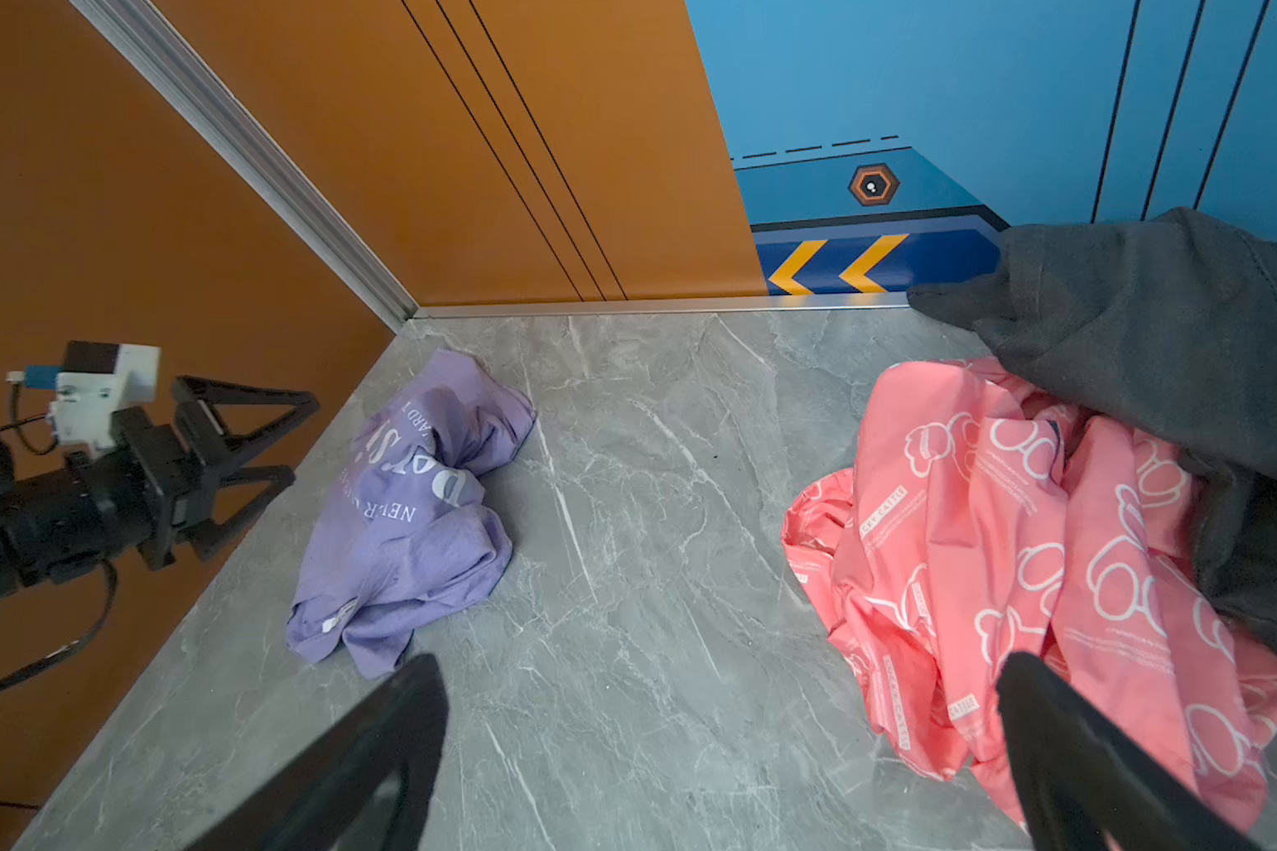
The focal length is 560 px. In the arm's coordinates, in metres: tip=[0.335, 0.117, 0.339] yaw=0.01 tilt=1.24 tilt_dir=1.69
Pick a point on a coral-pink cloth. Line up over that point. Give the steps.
Coral-pink cloth: at (1019, 536)
Spot straight below the gripper: (884, 848)
Error right in the image ≈ 0.095 m
Error up in the image ≈ 0.094 m
Image right, in the arm's axes = (cos(yaw), sin(yaw)) = (cos(0.01), sin(0.01)) = (1.000, 0.010)
Image up, in the arm's axes = (-sin(yaw), cos(yaw)) = (-0.010, 1.000)
Move = error right × image right + error up × image up = 0.095 × (1.000, 0.010) + 0.094 × (-0.010, 1.000) = (0.094, 0.095) m
New position = tip + move = (0.335, 0.117) + (0.094, 0.095) = (0.429, 0.212) m
Distance to move = √(0.094² + 0.095²) = 0.134 m
Lined up to begin with (within 0.02 m)? 0.134 ≥ 0.02, so no
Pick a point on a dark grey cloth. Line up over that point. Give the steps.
Dark grey cloth: at (1218, 362)
Spot straight below the gripper: (884, 848)
Error right in the image ≈ 0.223 m
Error up in the image ≈ 0.172 m
Image right, in the arm's axes = (cos(yaw), sin(yaw)) = (cos(0.01), sin(0.01)) = (1.000, 0.010)
Image up, in the arm's axes = (-sin(yaw), cos(yaw)) = (-0.010, 1.000)
Move = error right × image right + error up × image up = 0.223 × (1.000, 0.010) + 0.172 × (-0.010, 1.000) = (0.221, 0.174) m
New position = tip + move = (0.335, 0.117) + (0.221, 0.174) = (0.556, 0.291) m
Distance to move = √(0.221² + 0.174²) = 0.281 m
Lined up to begin with (within 0.02 m)? 0.281 ≥ 0.02, so no
